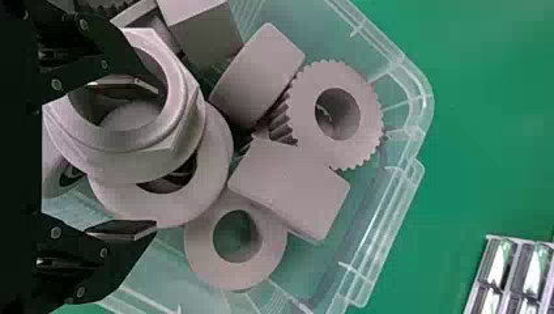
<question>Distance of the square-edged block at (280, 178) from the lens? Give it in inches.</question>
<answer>That's 7.8 inches.</answer>
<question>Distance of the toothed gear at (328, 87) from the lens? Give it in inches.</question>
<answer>That's 10.3 inches.</answer>
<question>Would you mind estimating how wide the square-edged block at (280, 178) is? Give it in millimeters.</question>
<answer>Roughly 48 millimeters.</answer>
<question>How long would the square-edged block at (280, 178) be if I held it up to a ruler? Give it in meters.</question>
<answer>Roughly 0.086 meters.</answer>
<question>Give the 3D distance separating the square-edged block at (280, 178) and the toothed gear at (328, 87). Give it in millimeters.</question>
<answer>Estimated: 112 millimeters.</answer>
